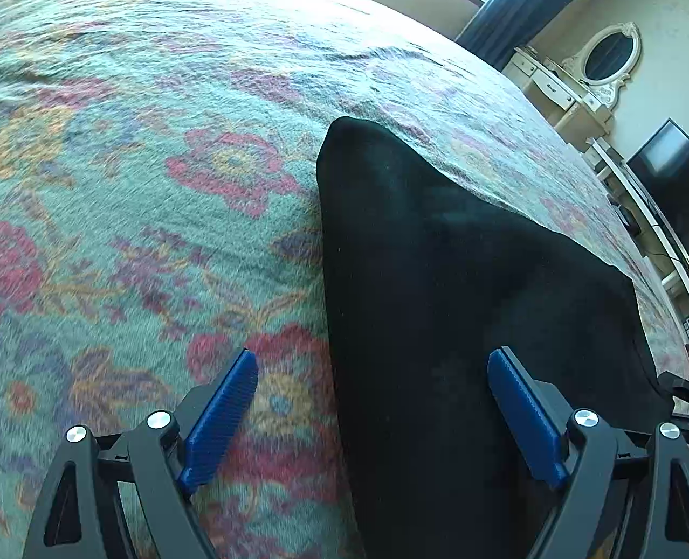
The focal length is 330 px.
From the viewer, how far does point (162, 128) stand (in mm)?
184

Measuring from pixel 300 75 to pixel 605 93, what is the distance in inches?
102.01

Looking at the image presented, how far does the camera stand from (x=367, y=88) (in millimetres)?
363

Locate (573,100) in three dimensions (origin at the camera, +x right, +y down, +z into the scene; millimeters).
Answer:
(1501, -1173, 1541)

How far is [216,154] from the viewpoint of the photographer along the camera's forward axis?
177 millimetres

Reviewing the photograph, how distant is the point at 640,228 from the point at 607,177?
387 mm

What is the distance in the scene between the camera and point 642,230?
1.239 m

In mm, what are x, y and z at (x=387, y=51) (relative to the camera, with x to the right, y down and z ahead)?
(77, -444, 525)

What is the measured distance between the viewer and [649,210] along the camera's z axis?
112.9cm

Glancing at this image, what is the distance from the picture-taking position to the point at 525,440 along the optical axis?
78 mm

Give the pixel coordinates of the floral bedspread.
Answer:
(129,183)

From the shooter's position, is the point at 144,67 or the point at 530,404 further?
the point at 144,67

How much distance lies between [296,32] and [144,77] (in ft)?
0.983

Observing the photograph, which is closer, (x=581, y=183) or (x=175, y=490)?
(x=175, y=490)

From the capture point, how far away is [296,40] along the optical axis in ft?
1.231

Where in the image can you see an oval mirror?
(609,59)

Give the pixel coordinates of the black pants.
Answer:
(453, 312)

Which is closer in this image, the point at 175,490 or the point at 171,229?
the point at 175,490

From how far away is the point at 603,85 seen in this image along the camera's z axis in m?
1.565

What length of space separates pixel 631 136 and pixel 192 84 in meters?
2.511
